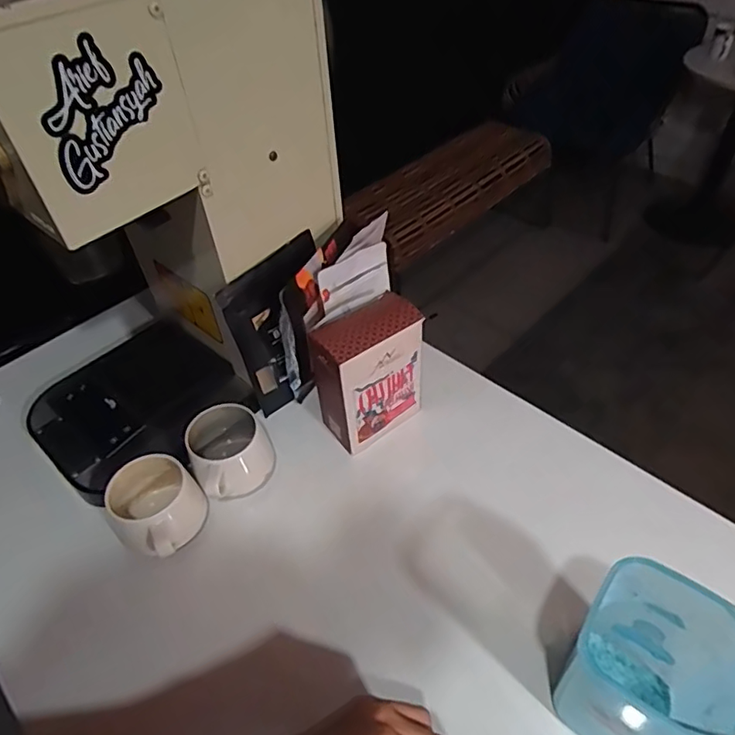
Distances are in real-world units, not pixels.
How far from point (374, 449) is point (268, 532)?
15.1 cm

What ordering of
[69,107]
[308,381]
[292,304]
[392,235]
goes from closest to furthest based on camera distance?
[69,107]
[292,304]
[308,381]
[392,235]

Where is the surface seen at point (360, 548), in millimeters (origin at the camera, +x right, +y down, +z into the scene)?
(-7, 191, 581)

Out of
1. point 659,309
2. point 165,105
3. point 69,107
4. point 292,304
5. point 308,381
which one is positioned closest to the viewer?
point 69,107

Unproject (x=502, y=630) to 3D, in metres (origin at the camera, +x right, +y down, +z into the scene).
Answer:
(0.120, 0.233, 0.489)

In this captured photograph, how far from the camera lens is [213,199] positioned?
1.814 ft

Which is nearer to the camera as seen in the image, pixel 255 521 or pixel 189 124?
pixel 189 124

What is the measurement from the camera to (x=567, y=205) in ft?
6.823

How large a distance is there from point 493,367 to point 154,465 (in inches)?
57.99

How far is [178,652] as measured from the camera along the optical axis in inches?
21.74

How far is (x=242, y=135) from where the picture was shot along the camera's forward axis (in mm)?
505

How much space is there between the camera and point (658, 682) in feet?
1.501

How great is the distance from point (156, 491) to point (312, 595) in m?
0.203

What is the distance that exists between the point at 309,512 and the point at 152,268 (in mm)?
360

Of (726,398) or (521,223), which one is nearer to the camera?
(726,398)

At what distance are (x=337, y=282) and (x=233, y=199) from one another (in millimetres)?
137

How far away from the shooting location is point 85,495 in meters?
0.593

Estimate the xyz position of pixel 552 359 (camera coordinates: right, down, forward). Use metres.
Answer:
(0.618, -0.027, 1.842)

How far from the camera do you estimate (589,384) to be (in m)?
1.844

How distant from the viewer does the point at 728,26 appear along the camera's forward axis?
5.919ft

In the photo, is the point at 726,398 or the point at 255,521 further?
the point at 726,398

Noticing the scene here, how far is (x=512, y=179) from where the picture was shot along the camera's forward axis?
196.5 cm

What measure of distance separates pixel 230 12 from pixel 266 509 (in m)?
0.477
